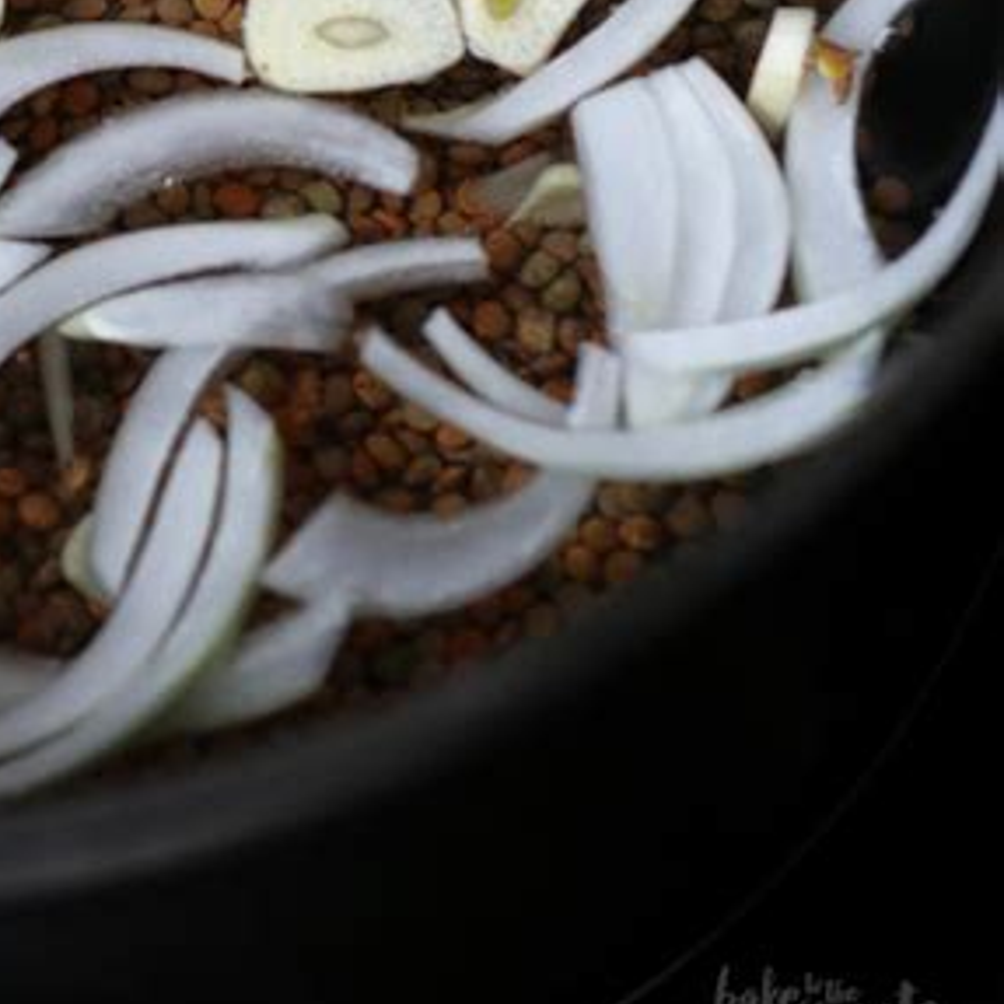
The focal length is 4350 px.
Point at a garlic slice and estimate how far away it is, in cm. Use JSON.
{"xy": [348, 33], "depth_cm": 52.2}
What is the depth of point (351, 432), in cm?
49.5
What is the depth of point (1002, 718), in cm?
47.9
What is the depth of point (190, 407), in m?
0.493
